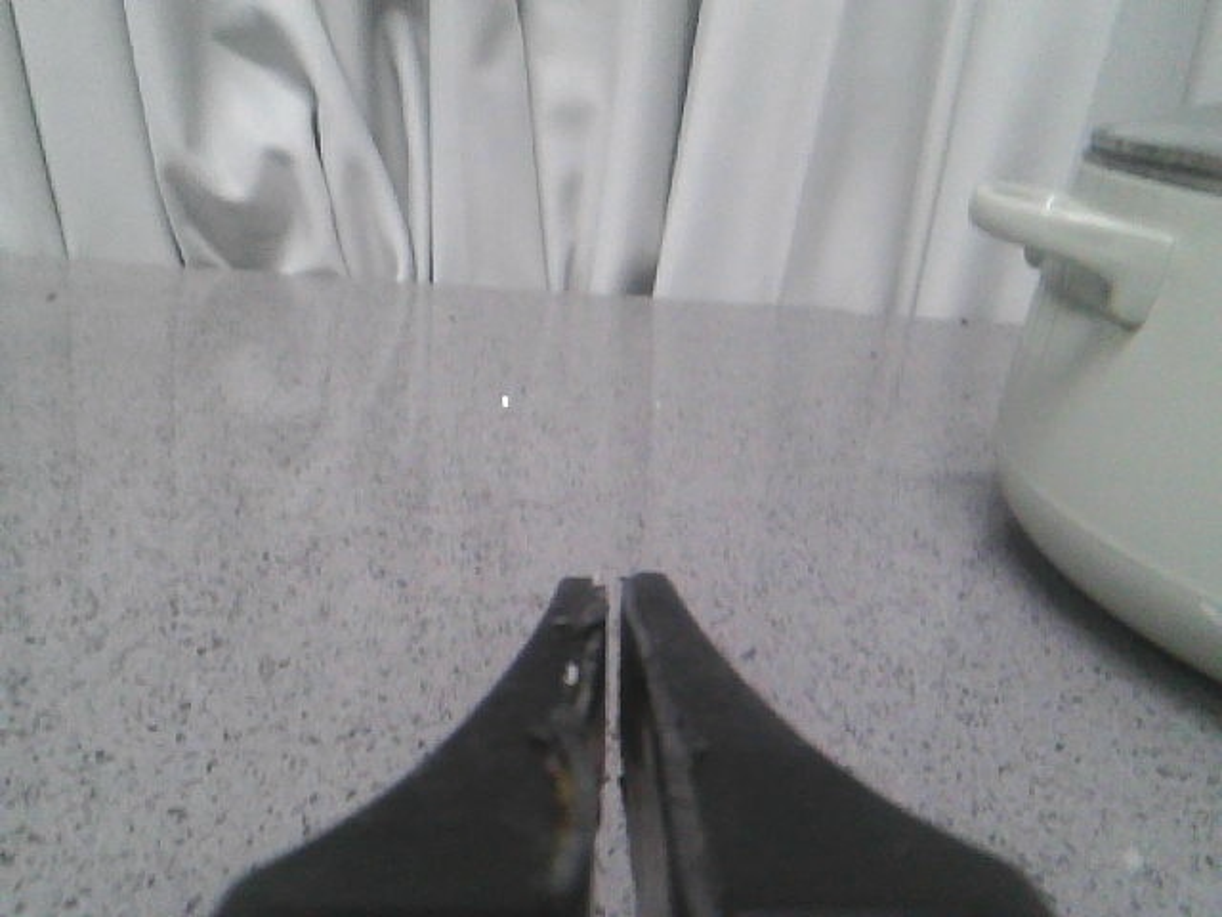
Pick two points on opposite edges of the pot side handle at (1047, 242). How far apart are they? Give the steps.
True span: about 5.7 cm
Opposite edges: (970, 213), (1160, 285)
Span in pixels = sqrt((1160 - 970)^2 + (285 - 213)^2) = 203 px
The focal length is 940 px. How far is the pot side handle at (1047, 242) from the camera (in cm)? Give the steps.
Depth = focal length * true span / span in pixels = 940 * 5.7 / 203 = 26.4 cm
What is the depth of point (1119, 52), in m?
0.582
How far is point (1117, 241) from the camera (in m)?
0.259
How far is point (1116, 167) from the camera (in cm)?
28.6
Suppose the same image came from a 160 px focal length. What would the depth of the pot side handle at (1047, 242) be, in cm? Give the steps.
Depth = focal length * true span / span in pixels = 160 * 5.7 / 203 = 4.5 cm
